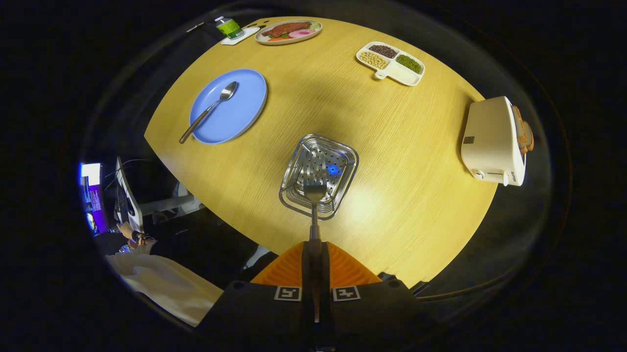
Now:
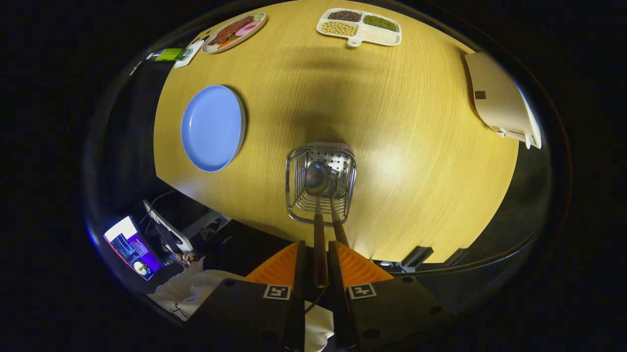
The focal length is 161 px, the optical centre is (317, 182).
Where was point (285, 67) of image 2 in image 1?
[316, 77]
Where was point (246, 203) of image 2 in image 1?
[221, 188]
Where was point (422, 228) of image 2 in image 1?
[391, 254]
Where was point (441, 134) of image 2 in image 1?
[425, 168]
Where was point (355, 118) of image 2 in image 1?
[358, 136]
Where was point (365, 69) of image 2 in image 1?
[379, 100]
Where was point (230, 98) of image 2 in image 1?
[260, 84]
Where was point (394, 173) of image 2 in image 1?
[376, 191]
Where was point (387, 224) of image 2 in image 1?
[356, 241]
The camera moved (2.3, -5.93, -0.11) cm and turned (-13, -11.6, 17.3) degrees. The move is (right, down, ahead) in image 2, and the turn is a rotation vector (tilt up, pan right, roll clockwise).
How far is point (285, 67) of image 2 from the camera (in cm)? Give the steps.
Match in image 1: (316, 77)
Lens distortion: too large to triangulate
Estimated depth ~ 20.4 cm
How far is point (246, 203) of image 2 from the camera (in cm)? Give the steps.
Match in image 1: (221, 188)
Lens distortion: too large to triangulate
Estimated depth ~ 32.5 cm
